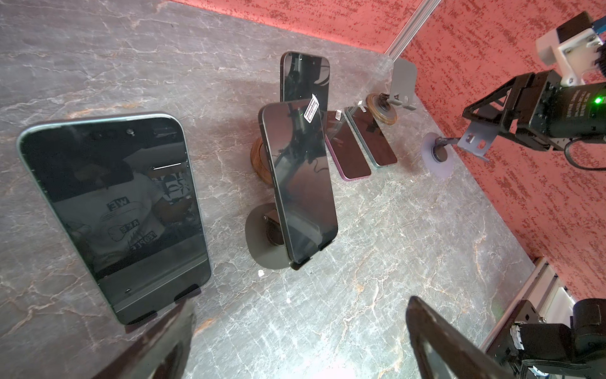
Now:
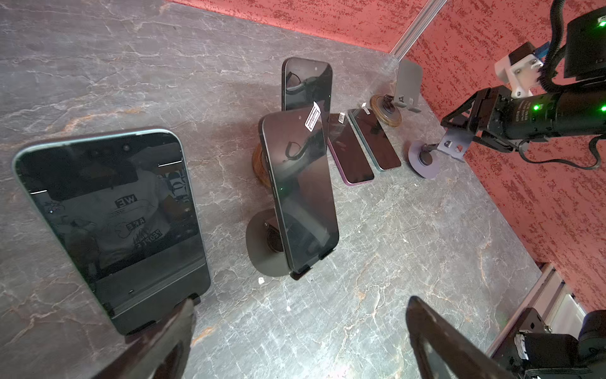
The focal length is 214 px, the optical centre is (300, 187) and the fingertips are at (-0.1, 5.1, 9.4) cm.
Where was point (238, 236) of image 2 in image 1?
[238, 229]
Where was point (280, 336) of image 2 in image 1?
[281, 328]
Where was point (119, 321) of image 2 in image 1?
[119, 315]
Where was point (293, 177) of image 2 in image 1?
[292, 168]
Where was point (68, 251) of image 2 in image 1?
[72, 240]
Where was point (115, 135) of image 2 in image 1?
[118, 118]
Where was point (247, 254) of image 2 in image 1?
[247, 247]
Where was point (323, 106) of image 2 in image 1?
[321, 99]
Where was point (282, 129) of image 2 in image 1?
[281, 119]
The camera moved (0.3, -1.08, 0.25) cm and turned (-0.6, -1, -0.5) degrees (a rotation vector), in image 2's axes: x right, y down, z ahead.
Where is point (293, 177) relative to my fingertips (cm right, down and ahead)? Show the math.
Match in image 1: (292, 168)
Lens distortion: small
Corrected for the turn = (292, 168) rotated by (0.6, 1, 0.5) degrees = (296, 166)
Disparity in y = 166 - 177 = -11 px
Pixels from centre = 166 - 187 = -21 px
Depth = (focal length * move down - pixels from centre * move ahead) / disparity = (214 * (-1.08) - (-21) * 0.25) / (-11) = (-231.12 - (-5.25)) / (-11) = -225.87 / (-11) = 20.5 cm
Right of the camera = (x - centre x) * depth / focal length = (293 - 300) * 20.5 / 214 = -0.7 cm
Down from the camera = (y - centre y) * depth / focal length = (177 - 187) * 20.5 / 214 = -1.0 cm
From the fingertips = (right, down, depth) - fingertips = (-0.7, -1.0, 20.5) - (-0.1, 5.1, 9.4) = (-0.6, -6.1, 11.1) cm
Between the fingers? no
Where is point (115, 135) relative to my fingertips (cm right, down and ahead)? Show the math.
Match in image 1: (118, 118)
Lens distortion: small
Corrected for the turn = (118, 118) rotated by (0.6, 1, 0.5) degrees = (124, 115)
Disparity in y = 115 - 135 = -20 px
Pixels from centre = 115 - 187 = -72 px
Depth = (focal length * move down - pixels from centre * move ahead) / disparity = (214 * (-1.08) - (-72) * 0.25) / (-20) = (-231.12 - (-18)) / (-20) = -213.12 / (-20) = 10.7 cm
Right of the camera = (x - centre x) * depth / focal length = (115 - 300) * 10.7 / 214 = -9.2 cm
Down from the camera = (y - centre y) * depth / focal length = (135 - 187) * 10.7 / 214 = -2.6 cm
From the fingertips = (right, down, depth) - fingertips = (-9.2, -2.6, 10.7) - (-0.1, 5.1, 9.4) = (-9.1, -7.7, 1.3) cm
Between the fingers? no
